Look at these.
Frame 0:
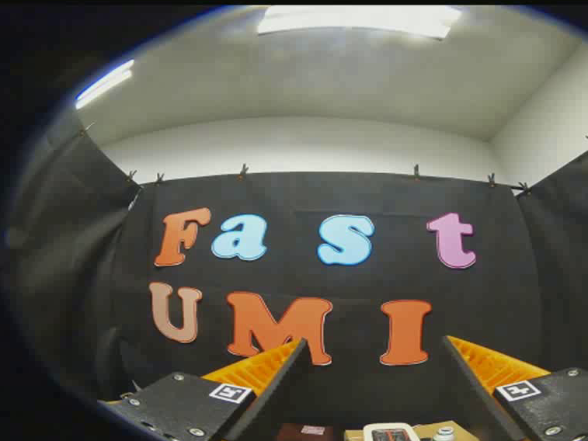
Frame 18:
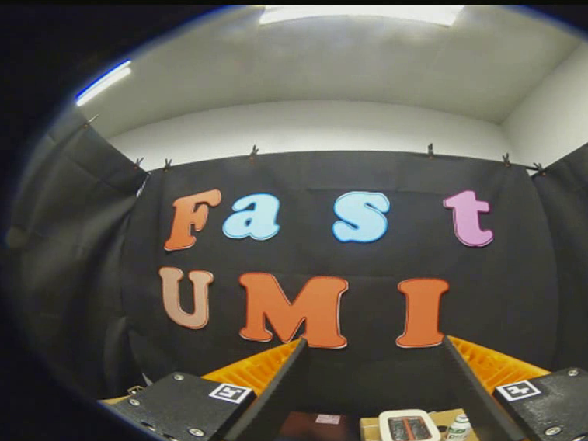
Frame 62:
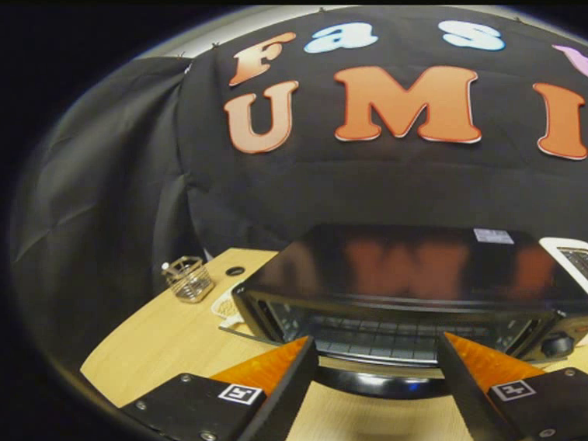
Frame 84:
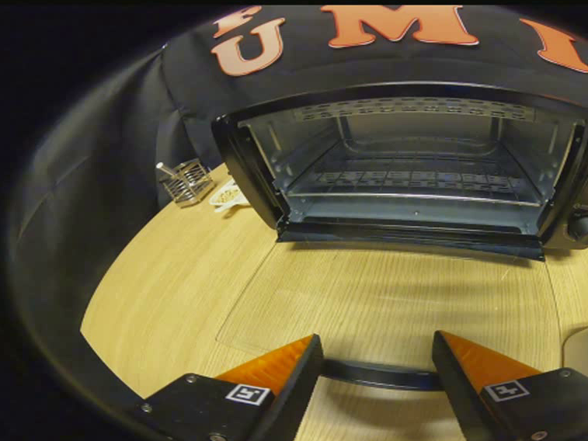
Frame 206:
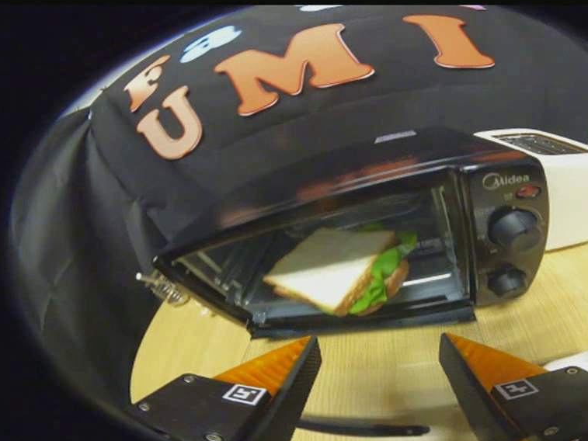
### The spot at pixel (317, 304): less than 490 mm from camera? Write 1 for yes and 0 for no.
1

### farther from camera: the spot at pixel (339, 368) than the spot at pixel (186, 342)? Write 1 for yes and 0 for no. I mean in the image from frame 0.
0

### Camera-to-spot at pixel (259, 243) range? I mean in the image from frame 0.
967 mm.

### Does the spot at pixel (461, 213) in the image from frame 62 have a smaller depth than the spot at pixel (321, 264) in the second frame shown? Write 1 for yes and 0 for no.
1

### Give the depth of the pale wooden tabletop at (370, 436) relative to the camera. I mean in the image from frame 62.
186 mm.

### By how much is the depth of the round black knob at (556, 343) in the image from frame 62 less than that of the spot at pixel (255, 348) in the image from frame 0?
632 mm.

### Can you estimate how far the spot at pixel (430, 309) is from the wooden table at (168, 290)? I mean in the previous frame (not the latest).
405 mm.

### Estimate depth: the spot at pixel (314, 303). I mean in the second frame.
769 mm.

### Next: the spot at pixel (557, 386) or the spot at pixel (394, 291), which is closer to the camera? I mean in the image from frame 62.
The spot at pixel (557, 386).

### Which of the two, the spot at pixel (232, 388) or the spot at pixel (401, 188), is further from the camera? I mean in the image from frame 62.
The spot at pixel (401, 188).

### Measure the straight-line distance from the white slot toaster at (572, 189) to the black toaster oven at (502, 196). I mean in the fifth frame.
147 mm.

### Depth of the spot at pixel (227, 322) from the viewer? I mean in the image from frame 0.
811 mm.

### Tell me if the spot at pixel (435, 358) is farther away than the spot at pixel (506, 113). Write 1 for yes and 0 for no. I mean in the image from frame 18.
0

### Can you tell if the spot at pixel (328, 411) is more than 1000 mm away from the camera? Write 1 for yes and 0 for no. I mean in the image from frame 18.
0

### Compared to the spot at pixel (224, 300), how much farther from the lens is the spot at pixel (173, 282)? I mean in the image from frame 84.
93 mm.

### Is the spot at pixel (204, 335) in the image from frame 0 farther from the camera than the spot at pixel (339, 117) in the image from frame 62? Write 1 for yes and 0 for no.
1

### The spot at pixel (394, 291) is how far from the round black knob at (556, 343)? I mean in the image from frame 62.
178 mm.

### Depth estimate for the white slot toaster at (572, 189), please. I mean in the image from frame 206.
138 mm.

